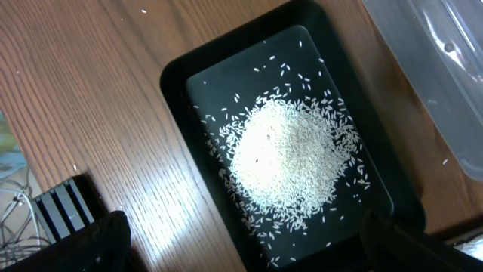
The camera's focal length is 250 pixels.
Report the horizontal and vertical correction that brings the gripper in line with the black tray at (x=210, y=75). (in meters) Use a full sentence.
=> To line the gripper up with the black tray, it should move 0.039 metres to the left and 0.010 metres up.
Depth of the black tray from the viewer? (in meters) Tell me briefly.
=> The black tray sits 0.287 metres from the camera.
